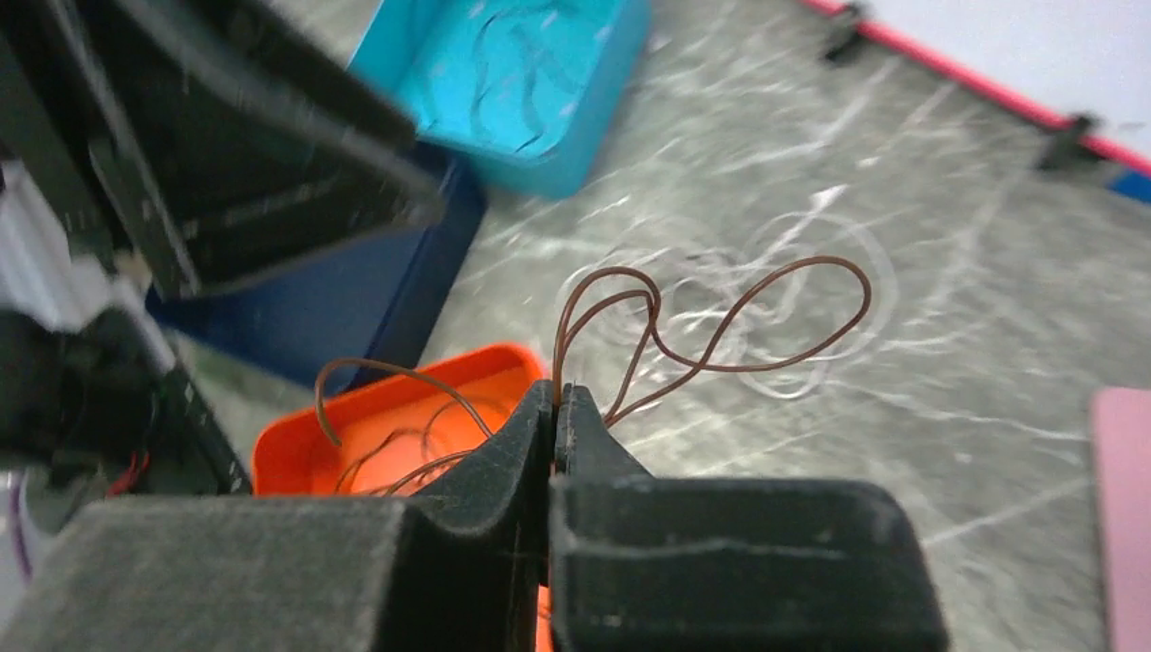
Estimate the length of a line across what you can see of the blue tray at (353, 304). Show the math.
True size ~ 21.0 cm
Opposite edges: (233, 355), (480, 222)
Apparent size = sqrt((480 - 233)**2 + (355 - 222)**2) = 281 px
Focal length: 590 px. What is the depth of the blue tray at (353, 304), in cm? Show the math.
Distance = focal length * true size / apparent size = 590 * 21.0 / 281 = 44.1 cm
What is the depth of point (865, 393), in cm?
35.0
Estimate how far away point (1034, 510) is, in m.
0.317
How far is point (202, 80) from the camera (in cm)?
14.2
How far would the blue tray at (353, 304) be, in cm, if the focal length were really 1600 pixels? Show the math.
Distance = focal length * true size / apparent size = 1600 * 21.0 / 281 = 119.6 cm
